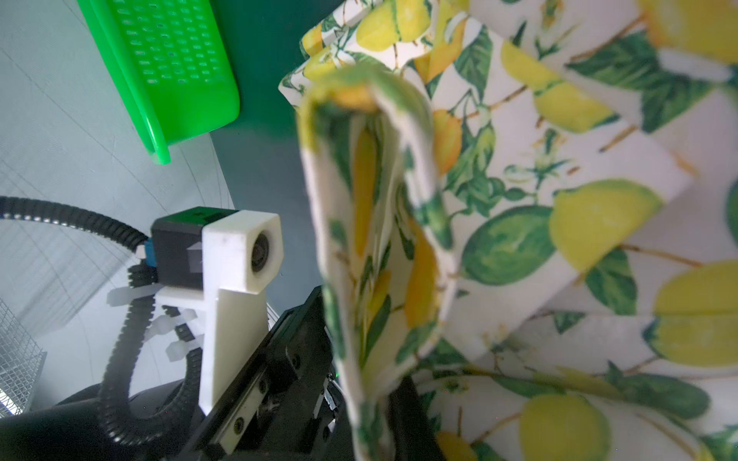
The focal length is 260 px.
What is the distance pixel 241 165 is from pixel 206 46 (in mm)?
173

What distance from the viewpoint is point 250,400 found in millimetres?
118

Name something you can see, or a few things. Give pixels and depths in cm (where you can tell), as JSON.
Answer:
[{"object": "lemon-print skirt", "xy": [371, 239]}, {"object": "green plastic basket", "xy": [171, 60], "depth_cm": 24.4}]

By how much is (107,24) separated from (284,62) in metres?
0.14

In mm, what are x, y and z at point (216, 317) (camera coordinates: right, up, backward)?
(-70, -38, -112)

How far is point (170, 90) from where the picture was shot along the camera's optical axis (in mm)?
247

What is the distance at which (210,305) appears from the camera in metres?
0.11

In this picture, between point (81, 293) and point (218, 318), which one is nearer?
point (218, 318)

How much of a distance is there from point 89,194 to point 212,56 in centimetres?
35.0

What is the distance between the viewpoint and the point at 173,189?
0.49 m

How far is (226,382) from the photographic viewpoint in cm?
11.9

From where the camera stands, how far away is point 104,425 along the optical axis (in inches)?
4.48

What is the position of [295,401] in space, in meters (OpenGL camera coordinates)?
(-0.042, -0.084, -0.131)

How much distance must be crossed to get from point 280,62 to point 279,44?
0.01m

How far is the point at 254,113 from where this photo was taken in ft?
1.00

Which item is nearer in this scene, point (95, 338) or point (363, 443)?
point (363, 443)

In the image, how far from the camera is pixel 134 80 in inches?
8.69

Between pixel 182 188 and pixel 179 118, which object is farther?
pixel 182 188
